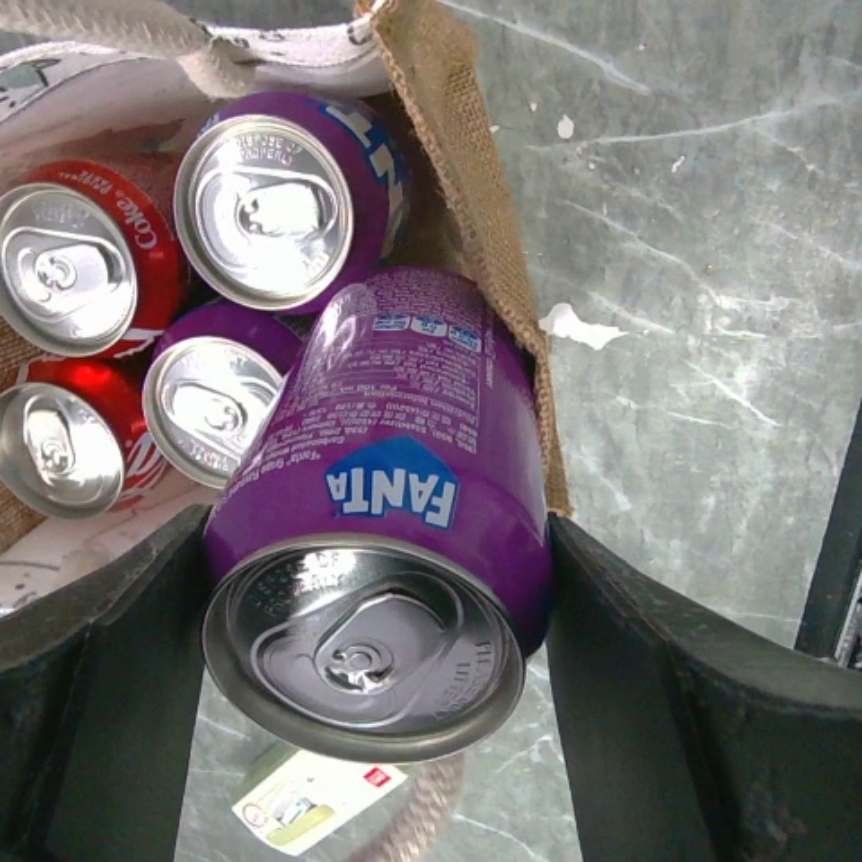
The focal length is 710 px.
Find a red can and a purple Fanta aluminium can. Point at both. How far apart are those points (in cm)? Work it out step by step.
Red can: at (70, 448), depth ≈ 24.6 cm
Purple Fanta aluminium can: at (378, 548), depth ≈ 10.6 cm
Offset across the image ≈ 11.1 cm
Depth offset = 24.6 - 10.6 = 14.0 cm
Straight-line distance = √(offset across the image² + depth offset²) = √(11.1² + 14.0²) = 17.9 cm
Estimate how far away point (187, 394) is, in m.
0.227
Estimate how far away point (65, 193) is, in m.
0.209
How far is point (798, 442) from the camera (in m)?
0.315
